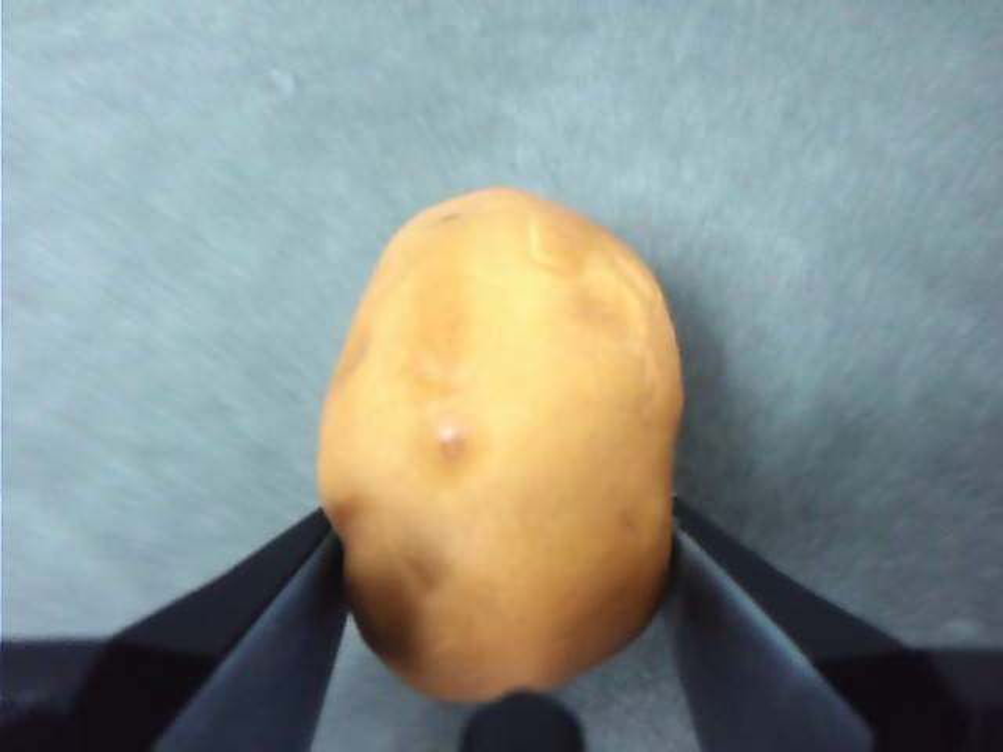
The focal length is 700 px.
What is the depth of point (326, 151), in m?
0.20
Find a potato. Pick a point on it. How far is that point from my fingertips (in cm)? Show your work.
Where the fingertips would meet: at (513, 509), depth ≈ 13.4 cm
Potato: at (499, 423), depth ≈ 9.1 cm
Ahead = object depth − fingertip depth = 9.1 − 13.4 = -4.3 cm
Right of the fingertips ≈ -0.2 cm
Down from the fingertips ≈ -1.9 cm
Total distance = √(ahead² + right² + down²) = √((-4.3)² + (-0.2)² + (-1.9)²) = 4.7 cm
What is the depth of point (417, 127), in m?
0.20
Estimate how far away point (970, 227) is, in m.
0.16
